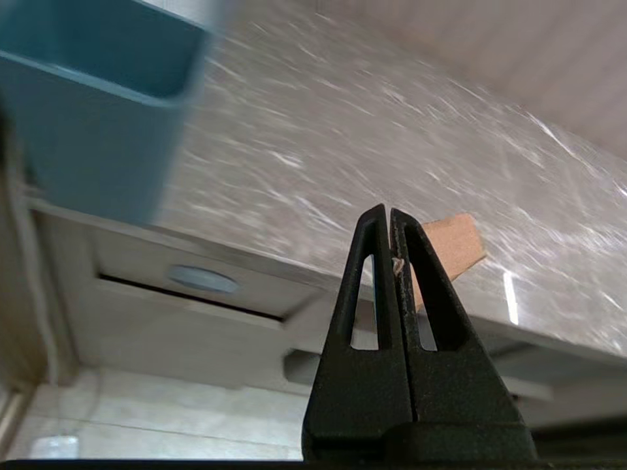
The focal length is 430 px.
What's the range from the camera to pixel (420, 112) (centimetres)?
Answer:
74.8 centimetres
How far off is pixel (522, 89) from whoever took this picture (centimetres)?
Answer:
87.4 centimetres
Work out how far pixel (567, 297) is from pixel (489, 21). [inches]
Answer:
20.4 inches
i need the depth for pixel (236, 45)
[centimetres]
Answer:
63.9 centimetres
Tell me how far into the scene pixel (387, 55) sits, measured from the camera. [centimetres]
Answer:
80.1 centimetres
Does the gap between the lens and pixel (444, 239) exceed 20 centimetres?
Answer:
no
